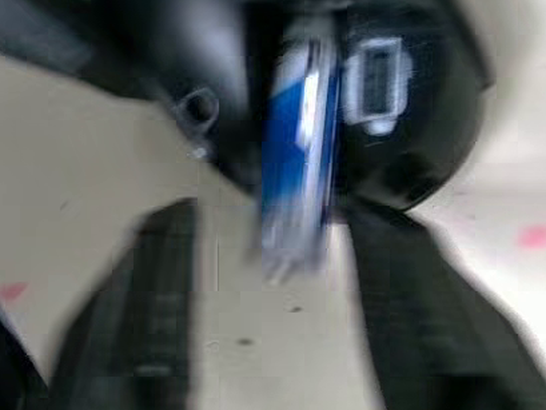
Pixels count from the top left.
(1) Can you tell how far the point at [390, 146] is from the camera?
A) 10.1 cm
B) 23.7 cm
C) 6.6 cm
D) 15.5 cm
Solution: A
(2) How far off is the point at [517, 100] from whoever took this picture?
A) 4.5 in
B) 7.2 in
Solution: A
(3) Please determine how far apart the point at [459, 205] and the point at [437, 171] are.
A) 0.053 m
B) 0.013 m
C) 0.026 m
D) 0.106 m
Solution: B
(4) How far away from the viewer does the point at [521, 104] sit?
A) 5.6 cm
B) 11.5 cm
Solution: B
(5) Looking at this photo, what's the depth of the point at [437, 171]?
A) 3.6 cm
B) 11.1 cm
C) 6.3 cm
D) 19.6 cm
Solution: B
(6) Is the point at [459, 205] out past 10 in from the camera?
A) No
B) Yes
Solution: A
